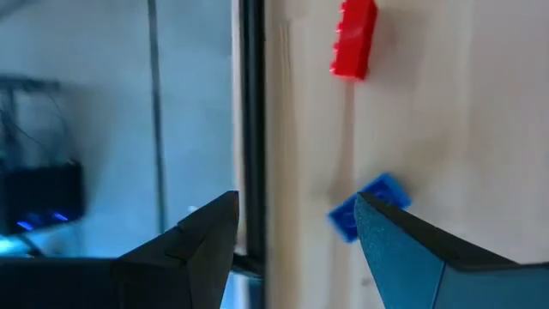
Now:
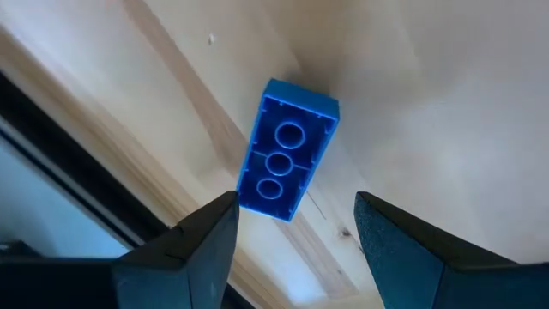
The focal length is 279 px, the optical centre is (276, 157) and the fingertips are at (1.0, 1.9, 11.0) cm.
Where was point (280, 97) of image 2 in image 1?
[388, 180]
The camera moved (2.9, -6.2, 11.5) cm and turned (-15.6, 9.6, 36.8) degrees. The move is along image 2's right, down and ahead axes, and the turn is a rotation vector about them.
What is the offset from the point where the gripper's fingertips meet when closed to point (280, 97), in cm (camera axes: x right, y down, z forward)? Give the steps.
Same point in image 1: (388, 180)
Lens distortion: small
Without the rotation = (388, 180) rotated by (15.6, -9.6, -36.8) degrees = (311, 51)
Shift in y = 51 - 97 = -46 px
Pixels from centre = 51 - 157 = -106 px
Depth = (focal length × move down - pixels from centre × move ahead) / shift = (279 × (-6.2) - (-106) × 11.5) / (-46) = (-1729.8 - (-1219)) / (-46) = -510.8 / (-46) = 11.1 cm
Right of the camera = (x - centre x) × depth / focal length = (280 - 276) × 11.1 / 279 = 0.2 cm
Down from the camera = (y - centre y) × depth / focal length = (97 - 157) × 11.1 / 279 = -2.4 cm
From the fingertips = (right, down, depth) - fingertips = (0.2, -2.4, 11.1) - (1.0, 1.9, 11.0) = (-0.8, -4.3, 0.1) cm
Between the fingers? no
